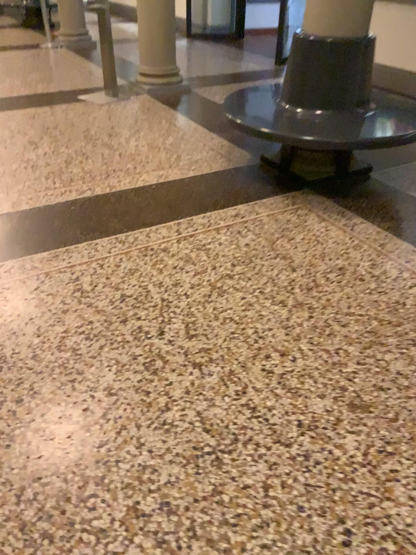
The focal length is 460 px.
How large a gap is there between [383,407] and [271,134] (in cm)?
168

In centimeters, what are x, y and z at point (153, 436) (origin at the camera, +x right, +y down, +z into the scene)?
(-17, 52, 145)

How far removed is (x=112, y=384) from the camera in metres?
1.62

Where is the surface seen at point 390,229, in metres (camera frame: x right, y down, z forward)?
(1.01, -0.23, 2.56)

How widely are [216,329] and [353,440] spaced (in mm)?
659

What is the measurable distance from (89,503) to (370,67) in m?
2.77

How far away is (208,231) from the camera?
2.50 meters

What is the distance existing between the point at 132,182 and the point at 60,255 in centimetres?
90

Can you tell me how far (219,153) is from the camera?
3.45 m

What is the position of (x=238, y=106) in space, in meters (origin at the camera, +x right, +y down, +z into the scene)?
(0.20, -1.06, 2.95)

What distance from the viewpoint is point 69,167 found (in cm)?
320

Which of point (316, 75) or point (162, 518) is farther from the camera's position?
point (316, 75)

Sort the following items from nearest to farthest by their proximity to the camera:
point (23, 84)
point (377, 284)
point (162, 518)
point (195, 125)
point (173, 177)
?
point (162, 518) → point (377, 284) → point (173, 177) → point (195, 125) → point (23, 84)

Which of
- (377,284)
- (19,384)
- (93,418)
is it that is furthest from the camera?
(377,284)

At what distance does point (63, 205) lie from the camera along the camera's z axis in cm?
272

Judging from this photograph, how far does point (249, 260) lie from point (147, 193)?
931mm

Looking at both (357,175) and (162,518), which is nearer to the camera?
(162,518)

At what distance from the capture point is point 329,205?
9.12ft

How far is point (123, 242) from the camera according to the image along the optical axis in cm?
240

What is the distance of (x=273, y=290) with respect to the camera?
6.82 feet

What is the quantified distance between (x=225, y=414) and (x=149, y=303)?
65 cm

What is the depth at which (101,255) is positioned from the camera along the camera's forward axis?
7.54ft

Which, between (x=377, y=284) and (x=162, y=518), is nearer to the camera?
(x=162, y=518)
